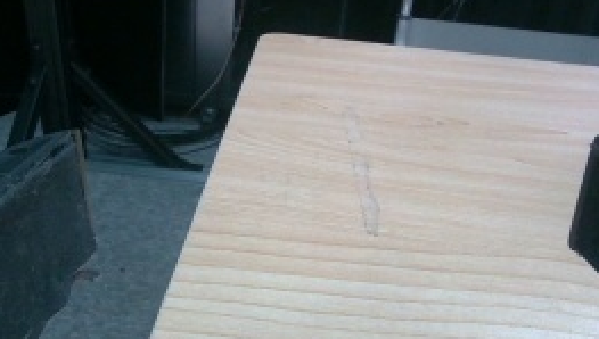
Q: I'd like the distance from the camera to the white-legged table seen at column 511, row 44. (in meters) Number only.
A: 1.8
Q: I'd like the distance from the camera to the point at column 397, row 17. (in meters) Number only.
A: 1.7
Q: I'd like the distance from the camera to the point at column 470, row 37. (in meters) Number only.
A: 1.8
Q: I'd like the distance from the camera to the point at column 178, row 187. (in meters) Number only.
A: 1.4
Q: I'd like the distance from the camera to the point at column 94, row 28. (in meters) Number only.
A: 1.5
